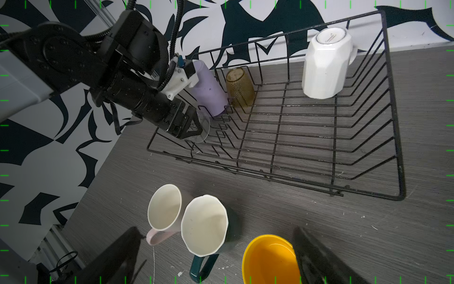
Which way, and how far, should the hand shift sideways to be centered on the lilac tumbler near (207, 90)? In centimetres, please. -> 1.9 centimeters to the left
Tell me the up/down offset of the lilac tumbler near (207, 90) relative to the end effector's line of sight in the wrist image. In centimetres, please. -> 1.6 centimeters up
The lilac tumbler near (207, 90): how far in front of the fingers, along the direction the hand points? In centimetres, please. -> 36.8 centimeters
